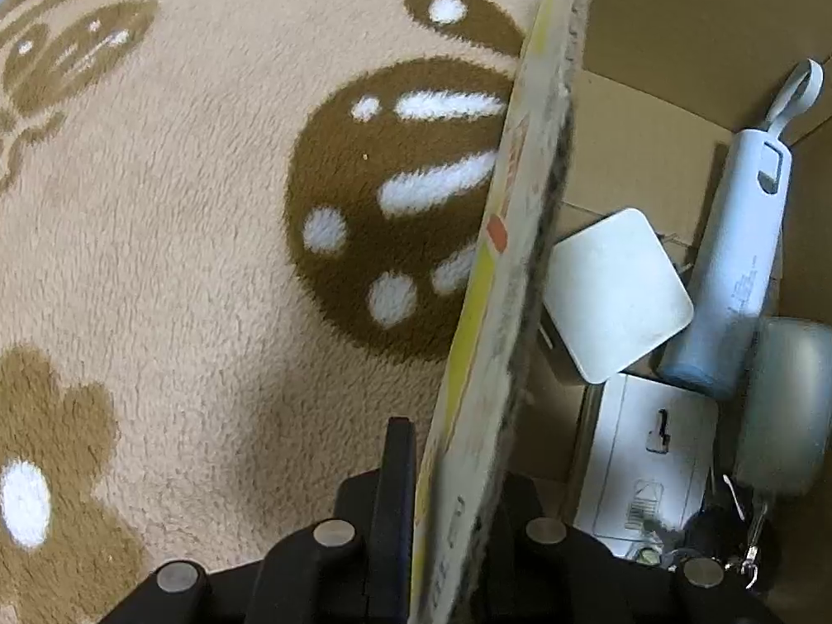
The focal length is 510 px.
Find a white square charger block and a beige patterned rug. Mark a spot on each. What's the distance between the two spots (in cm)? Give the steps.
White square charger block: at (616, 297), depth: about 15.2 cm
Beige patterned rug: at (135, 283), depth: about 16.2 cm
Gap across the image: about 16.5 cm
Depth gap = 16.2 - 15.2 = 1.0 cm
Distance = sqrt(gap across the image^2 + depth gap^2) = sqrt(16.5^2 + 1.0^2) = 16.5 cm
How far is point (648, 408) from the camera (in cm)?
15.0
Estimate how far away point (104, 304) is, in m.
0.159
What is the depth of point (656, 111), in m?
0.193
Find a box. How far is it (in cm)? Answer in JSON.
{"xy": [681, 3], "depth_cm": 14.3}
